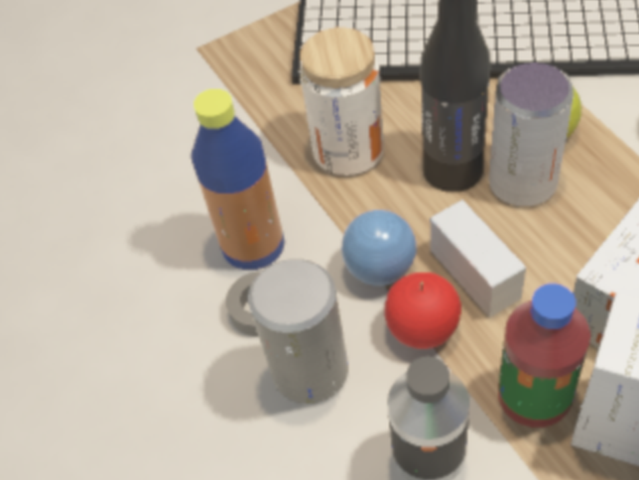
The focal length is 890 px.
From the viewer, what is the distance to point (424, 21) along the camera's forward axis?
3.271ft

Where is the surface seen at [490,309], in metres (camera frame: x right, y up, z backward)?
(0.149, -0.060, -0.759)

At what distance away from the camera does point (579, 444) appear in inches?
26.86

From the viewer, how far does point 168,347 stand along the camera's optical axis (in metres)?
0.790

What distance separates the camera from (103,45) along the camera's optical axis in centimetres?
105.0

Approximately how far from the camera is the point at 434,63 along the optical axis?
75.5 centimetres

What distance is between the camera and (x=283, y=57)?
1.006m

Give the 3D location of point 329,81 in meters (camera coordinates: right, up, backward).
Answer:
(0.010, 0.136, -0.795)

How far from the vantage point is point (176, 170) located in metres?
0.920

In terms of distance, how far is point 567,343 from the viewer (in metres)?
0.621

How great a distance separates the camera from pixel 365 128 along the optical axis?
842 mm
